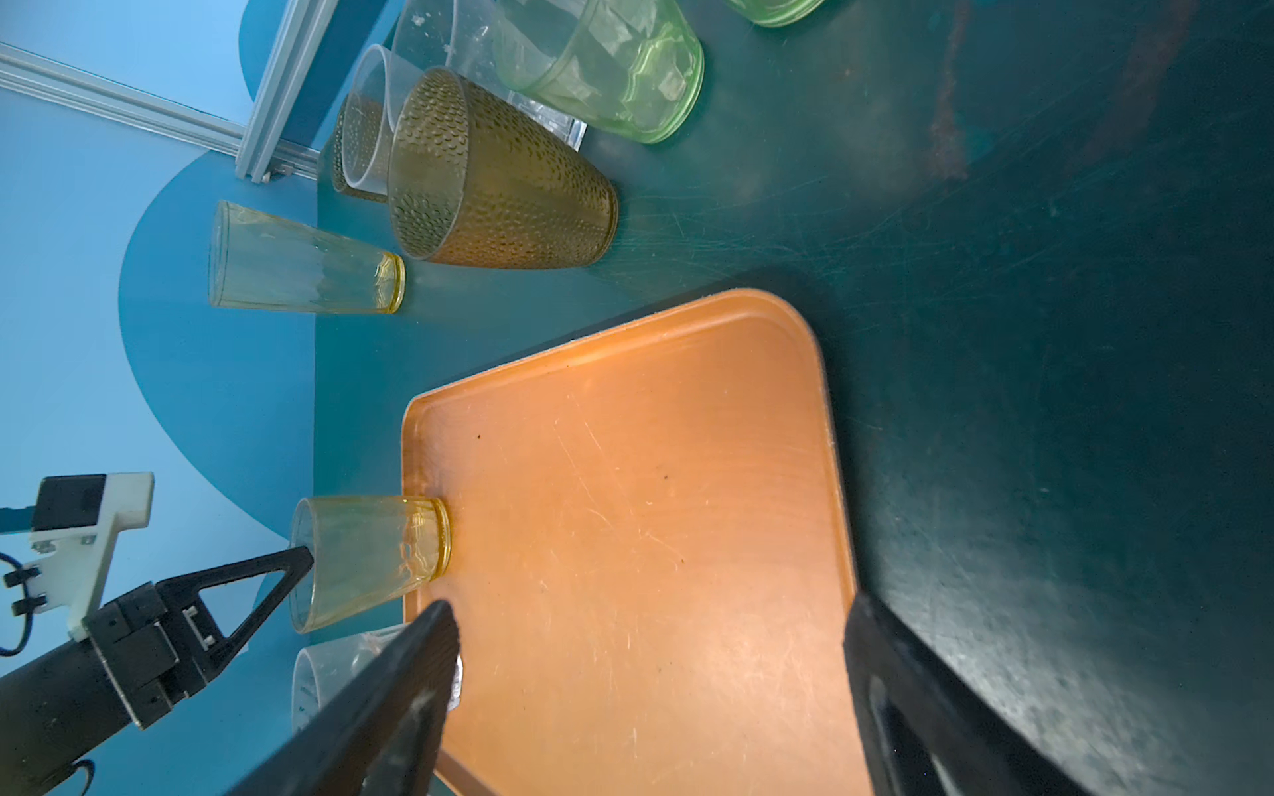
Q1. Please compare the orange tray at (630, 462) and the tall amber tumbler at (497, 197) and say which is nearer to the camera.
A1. The tall amber tumbler

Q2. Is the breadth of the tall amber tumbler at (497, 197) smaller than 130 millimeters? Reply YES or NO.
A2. YES

